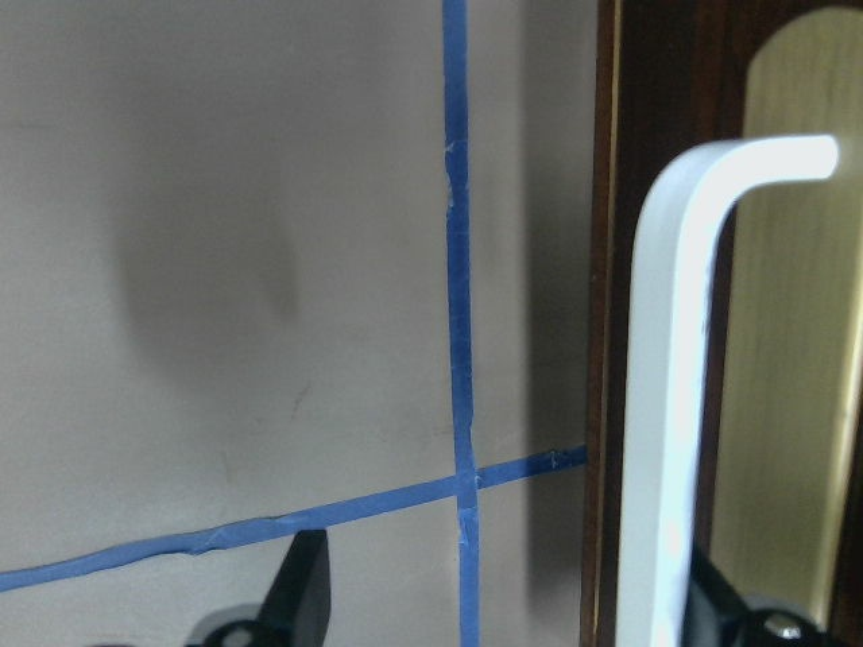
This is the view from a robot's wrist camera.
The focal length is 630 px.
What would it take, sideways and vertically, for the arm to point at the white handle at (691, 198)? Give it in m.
Correction is 0.039 metres to the right and 0.086 metres up.
